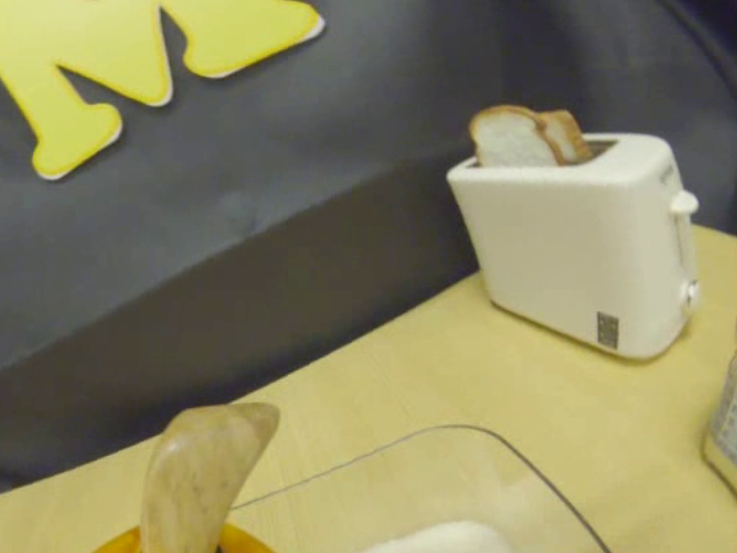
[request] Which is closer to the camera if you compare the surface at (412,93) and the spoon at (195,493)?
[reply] the spoon at (195,493)
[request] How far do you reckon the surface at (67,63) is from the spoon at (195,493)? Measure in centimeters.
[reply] roughly 50.0 centimeters
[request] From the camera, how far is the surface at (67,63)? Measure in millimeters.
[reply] roughly 349 millimeters
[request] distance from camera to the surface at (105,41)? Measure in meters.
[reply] roughly 0.354 meters
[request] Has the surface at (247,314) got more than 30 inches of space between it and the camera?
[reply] no
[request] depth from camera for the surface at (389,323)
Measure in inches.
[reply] roughly 21.7 inches
